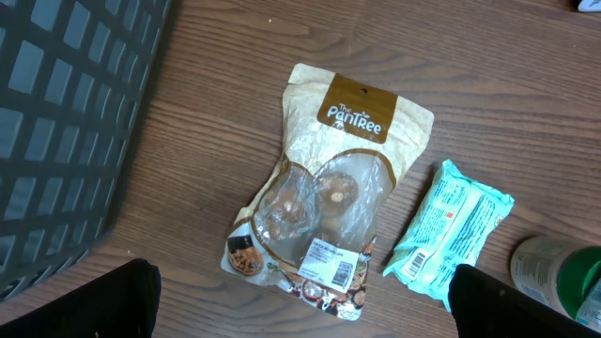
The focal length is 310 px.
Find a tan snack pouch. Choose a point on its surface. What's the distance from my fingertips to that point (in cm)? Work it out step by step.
Where the fingertips would meet: pixel (298, 277), depth ≈ 9.5 cm
Tan snack pouch: pixel (299, 245), depth ≈ 28.3 cm
Forward = object depth - fingertip depth = 28.3 - 9.5 = 18.8 cm
Right of the fingertips ≈ -0.1 cm
Down from the fingertips ≈ 3.7 cm
Total distance = √(forward² + right² + down²) = √(18.8² + (-0.1)² + 3.7²) = 19.2 cm
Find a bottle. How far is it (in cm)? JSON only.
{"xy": [556, 264], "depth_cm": 25.6}
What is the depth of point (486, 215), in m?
0.280
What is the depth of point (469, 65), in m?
0.322
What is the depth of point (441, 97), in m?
0.321
